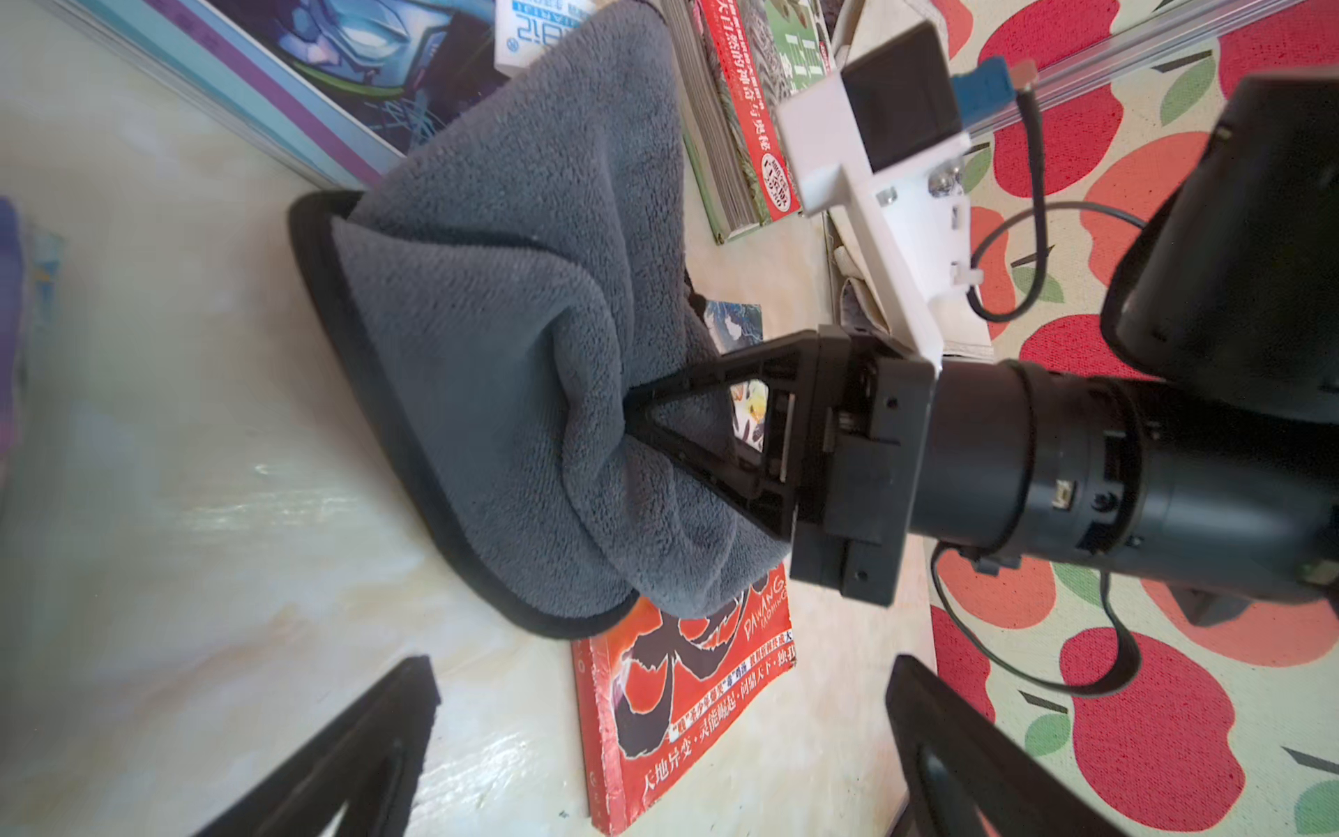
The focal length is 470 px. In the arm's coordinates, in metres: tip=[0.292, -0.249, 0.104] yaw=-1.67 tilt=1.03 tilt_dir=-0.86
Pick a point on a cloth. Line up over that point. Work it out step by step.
Cloth: at (506, 328)
Where the gripper would land: (451, 614)
Gap right in the picture ≈ -0.013 m (as if seen from straight overhead; perspective puts the point's pixel right of the landing spot)
Gap up in the picture ≈ 0.077 m
Picture right, in the arm's axes = (cos(yaw), sin(yaw)) = (cos(-1.67), sin(-1.67)) = (-0.099, -0.995)
Picture up, in the arm's axes = (-sin(yaw), cos(yaw)) = (0.995, -0.099)
Move = gap right × picture right + gap up × picture up = -0.013 × (-0.099, -0.995) + 0.077 × (0.995, -0.099) = (0.078, 0.005) m
Target = tip + move = (0.292, -0.249) + (0.078, 0.005) = (0.370, -0.244) m
Length of the move = √(0.078² + 0.005²) = 0.078 m
Lined up to begin with (within 0.02 m)? 0.078 ≥ 0.02, so no
